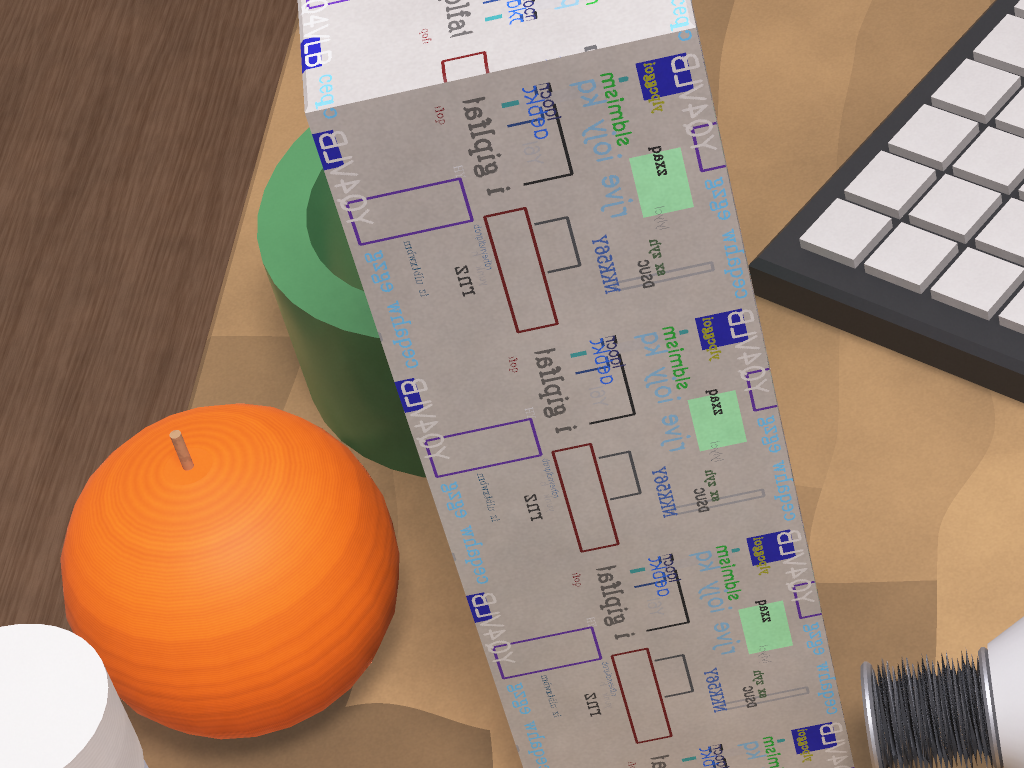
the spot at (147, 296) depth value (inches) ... 84.2
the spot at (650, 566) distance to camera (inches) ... 24.6
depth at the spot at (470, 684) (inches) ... 28.3
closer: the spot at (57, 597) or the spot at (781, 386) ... spot at (781, 386)
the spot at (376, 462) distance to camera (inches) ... 30.5
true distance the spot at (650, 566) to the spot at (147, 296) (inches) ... 60.6
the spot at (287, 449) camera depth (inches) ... 27.2
